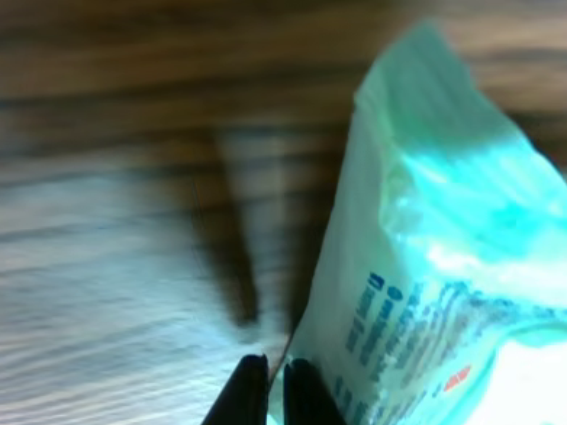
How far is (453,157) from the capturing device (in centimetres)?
6.3

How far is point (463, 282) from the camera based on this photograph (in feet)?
0.231

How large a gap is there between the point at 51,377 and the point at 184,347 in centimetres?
2.8

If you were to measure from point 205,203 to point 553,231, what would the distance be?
0.054m

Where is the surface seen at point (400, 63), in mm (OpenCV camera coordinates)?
(15, -19, 61)

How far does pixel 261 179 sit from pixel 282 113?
11 mm

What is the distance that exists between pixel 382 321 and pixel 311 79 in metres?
0.038

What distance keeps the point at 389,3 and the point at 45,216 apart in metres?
0.056

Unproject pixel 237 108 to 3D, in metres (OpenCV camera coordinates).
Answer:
(-0.006, -0.014, 0.062)

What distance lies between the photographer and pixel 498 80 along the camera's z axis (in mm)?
67

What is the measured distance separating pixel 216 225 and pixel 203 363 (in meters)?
0.043

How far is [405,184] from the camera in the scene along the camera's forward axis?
6.3 centimetres

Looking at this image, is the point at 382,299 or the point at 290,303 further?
the point at 290,303

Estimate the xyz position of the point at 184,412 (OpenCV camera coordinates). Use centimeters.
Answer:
(-2.5, 5.1, 11.9)

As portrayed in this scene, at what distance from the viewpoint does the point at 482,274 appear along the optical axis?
0.231 feet

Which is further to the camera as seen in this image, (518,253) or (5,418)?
(5,418)

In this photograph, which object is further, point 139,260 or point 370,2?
point 139,260

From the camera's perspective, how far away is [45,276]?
0.077 meters

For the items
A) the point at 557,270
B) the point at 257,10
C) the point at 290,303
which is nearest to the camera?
the point at 257,10

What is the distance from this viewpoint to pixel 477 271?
0.070m

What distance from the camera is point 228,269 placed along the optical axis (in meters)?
0.085

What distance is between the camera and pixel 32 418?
10.7 cm

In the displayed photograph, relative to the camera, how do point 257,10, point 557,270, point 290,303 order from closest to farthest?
1. point 257,10
2. point 557,270
3. point 290,303
